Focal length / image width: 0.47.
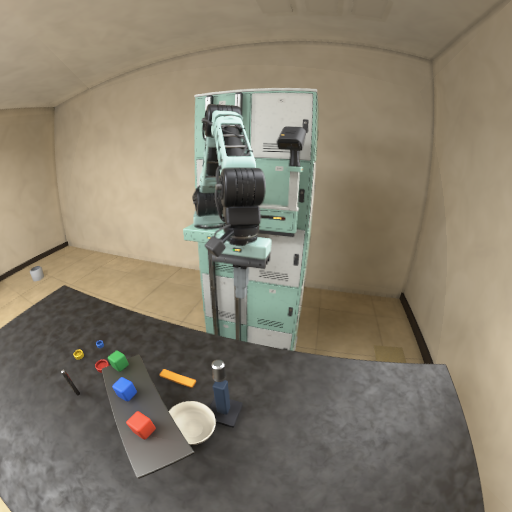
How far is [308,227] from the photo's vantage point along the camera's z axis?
1070 mm

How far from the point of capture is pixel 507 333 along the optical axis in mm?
722

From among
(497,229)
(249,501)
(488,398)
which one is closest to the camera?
(249,501)

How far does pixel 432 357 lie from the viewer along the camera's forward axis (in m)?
1.483

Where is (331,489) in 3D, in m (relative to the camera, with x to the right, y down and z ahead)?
(0.173, 0.536, 0.354)

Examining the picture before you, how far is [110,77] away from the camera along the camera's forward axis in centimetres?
227.2

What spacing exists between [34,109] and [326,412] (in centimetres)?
521.0

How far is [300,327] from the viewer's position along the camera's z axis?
208.9 cm

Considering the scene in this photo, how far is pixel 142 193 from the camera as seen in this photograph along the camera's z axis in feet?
9.407

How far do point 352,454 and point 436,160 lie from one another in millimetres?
2422

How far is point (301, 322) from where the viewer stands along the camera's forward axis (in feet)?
7.071

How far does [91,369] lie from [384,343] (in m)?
2.111

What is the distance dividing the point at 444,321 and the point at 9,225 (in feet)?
18.421

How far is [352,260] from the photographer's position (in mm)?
2486

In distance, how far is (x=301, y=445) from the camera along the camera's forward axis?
0.478 metres

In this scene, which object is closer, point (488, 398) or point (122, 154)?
point (488, 398)

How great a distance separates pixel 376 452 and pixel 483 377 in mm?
1061

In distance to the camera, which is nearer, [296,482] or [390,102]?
[296,482]

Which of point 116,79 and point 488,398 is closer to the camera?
point 488,398

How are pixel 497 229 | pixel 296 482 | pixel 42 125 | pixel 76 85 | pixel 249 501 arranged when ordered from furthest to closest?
pixel 42 125 → pixel 76 85 → pixel 497 229 → pixel 296 482 → pixel 249 501

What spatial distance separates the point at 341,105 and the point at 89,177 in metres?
3.584

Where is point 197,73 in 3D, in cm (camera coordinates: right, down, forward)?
(-64.7, -201.9, 210.8)

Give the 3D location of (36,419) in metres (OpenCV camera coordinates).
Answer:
(-0.665, 0.495, 0.395)
